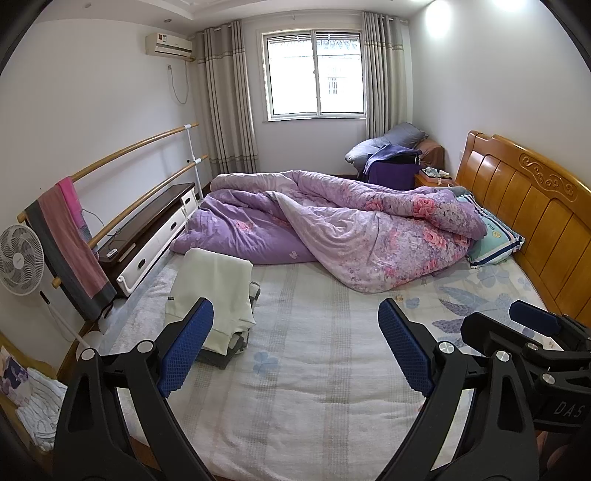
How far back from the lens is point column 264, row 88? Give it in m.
Approximately 2.75 m.
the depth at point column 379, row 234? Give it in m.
About 0.97 m.
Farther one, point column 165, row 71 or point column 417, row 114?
Point column 417, row 114 is further.
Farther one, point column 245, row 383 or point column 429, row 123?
That would be point column 429, row 123.
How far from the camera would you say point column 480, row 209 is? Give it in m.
Estimated at 1.15 m.
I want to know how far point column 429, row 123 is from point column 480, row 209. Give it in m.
roughly 1.70 m
